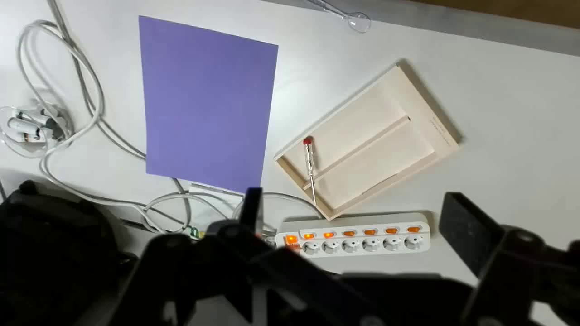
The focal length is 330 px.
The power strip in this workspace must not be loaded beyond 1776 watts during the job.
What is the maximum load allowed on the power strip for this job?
The maximum load allowed is 1776 watts.
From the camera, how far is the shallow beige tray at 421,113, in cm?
About 55.7 centimetres.
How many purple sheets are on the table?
There is one purple sheet on the table.
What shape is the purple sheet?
Roughly rectangular
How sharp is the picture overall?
Slightly soft, with little fine detail
